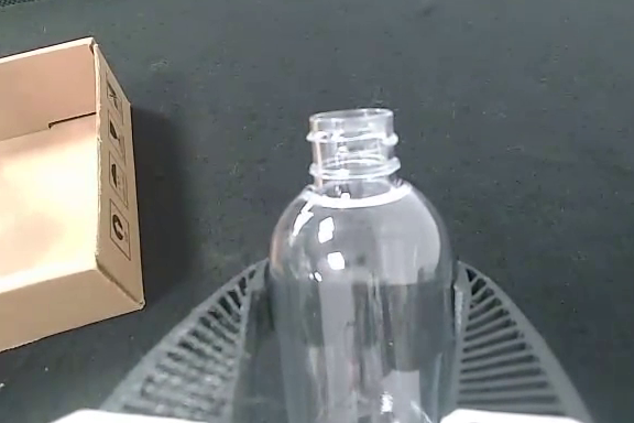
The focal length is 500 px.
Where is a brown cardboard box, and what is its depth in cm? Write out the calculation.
Location: (68, 252)
Opposite edges: (70, 42), (70, 328)
Apparent size = 328 - 42 = 286 px
Physical size: about 15.2 cm
Depth = focal length * physical size / apparent size = 500 * 15.2 / 286 = 26.6 cm
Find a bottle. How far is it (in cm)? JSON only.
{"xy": [362, 267], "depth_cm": 10.5}
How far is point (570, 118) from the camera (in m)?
0.28
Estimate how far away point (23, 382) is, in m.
0.23
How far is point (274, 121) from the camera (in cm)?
30.0
